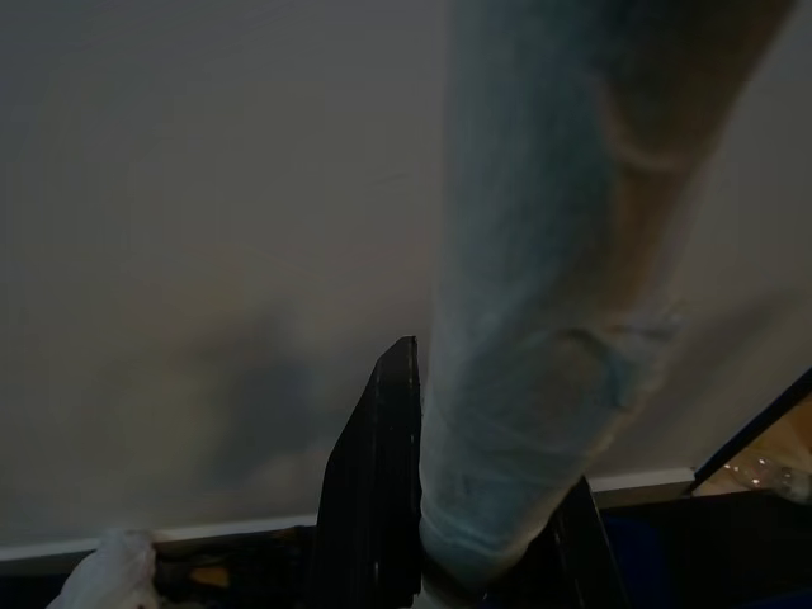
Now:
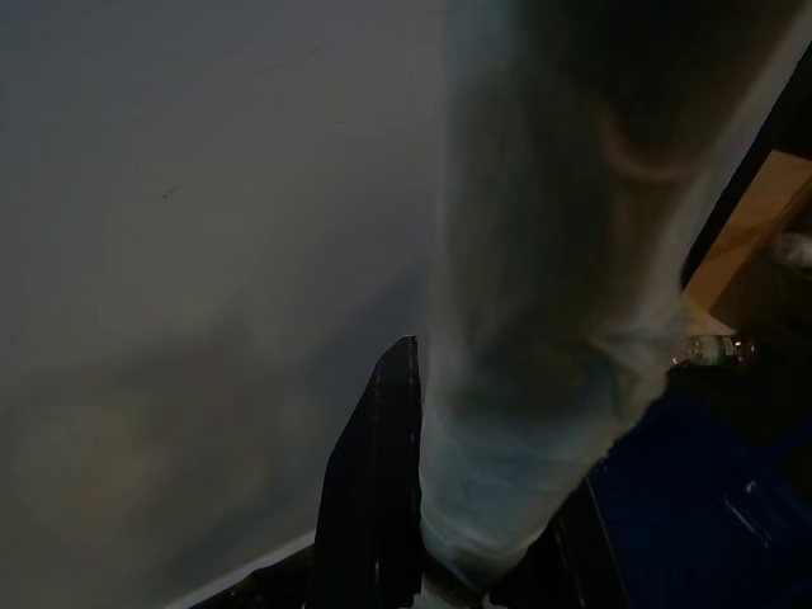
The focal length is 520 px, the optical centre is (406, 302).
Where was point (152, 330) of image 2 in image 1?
[315, 302]
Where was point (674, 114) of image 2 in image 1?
on the gripper
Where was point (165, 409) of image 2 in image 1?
[299, 369]
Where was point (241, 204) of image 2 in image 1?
[422, 220]
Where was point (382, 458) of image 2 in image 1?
on the gripper
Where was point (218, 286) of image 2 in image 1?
[379, 281]
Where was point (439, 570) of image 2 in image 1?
on the gripper
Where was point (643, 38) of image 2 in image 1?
on the gripper
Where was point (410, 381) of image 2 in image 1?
on the gripper
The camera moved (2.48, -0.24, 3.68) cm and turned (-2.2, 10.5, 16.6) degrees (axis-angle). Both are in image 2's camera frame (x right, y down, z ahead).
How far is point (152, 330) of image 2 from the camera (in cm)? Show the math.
In image 1: (315, 302)
Lens distortion: small
Without the rotation = (315, 302) rotated by (2.2, -10.5, -16.6) degrees = (215, 323)
Parallax in x = 215 - 152 = 63 px
Pixels from centre = 215 - 406 = -191 px
Depth = (focal length × move right - pixels from centre × move ahead) / parallax = (520 × 2.48 - (-191) × 3.68) / 63 = (1289.6 - (-702.88)) / 63 = 1992.48 / 63 = 31.6 cm
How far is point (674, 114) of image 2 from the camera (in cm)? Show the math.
In image 1: it moves with the camera, so can't triangulate
Depth ≈ 3.9 cm
